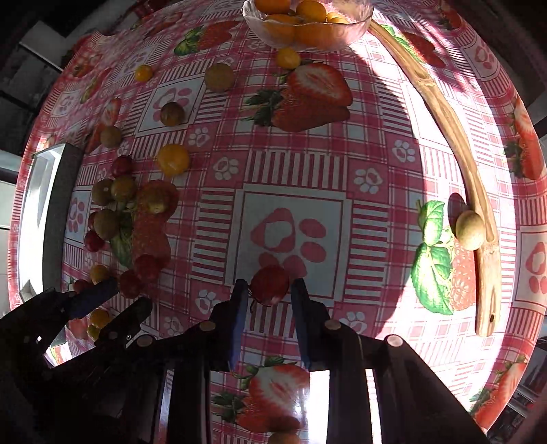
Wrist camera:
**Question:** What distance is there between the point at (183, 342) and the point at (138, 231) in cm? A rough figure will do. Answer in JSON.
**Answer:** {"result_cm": 12}

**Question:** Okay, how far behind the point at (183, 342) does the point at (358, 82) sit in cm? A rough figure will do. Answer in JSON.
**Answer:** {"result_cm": 6}

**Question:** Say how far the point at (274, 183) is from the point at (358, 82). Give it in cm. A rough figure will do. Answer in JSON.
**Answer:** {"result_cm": 12}

